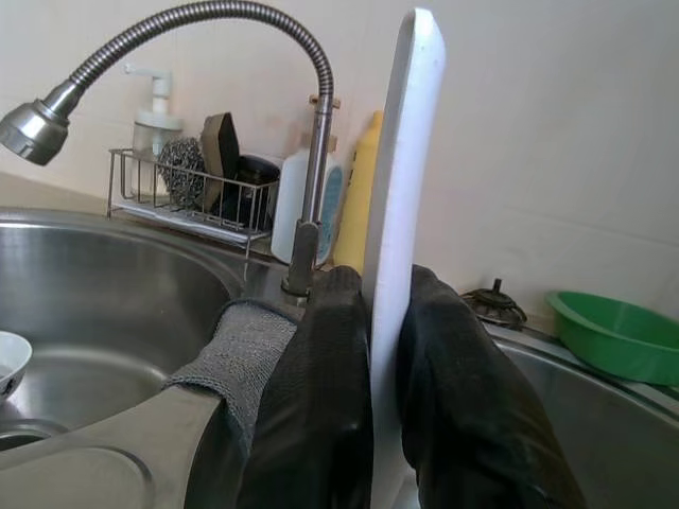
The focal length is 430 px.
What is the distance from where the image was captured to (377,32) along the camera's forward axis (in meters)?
0.47

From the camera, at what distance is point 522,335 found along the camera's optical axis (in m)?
0.43

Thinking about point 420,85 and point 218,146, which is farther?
point 218,146

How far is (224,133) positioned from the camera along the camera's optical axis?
46.9 cm

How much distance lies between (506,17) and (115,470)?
503 mm

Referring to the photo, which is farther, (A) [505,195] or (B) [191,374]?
(A) [505,195]

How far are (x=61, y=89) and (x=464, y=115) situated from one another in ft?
1.23

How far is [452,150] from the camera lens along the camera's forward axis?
1.571 ft

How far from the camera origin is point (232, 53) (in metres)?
0.52

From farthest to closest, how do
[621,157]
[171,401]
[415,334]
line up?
[621,157] > [171,401] > [415,334]

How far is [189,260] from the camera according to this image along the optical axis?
18.45 inches

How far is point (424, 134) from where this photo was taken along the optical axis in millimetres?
73

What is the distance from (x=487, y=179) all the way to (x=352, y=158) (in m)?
0.15

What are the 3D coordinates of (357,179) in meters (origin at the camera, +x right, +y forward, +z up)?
(0.019, 0.467, 0.075)

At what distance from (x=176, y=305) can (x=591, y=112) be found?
48.0 centimetres

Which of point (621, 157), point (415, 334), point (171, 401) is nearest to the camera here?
point (415, 334)

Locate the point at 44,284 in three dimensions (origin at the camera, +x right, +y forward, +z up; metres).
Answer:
(-0.330, 0.476, -0.041)

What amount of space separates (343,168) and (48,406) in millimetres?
401

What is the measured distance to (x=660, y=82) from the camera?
420 millimetres

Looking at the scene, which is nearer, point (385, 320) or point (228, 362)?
point (385, 320)

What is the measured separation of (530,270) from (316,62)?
321 millimetres

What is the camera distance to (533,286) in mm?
486

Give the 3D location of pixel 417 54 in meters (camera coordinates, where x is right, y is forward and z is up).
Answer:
(0.013, 0.070, 0.032)
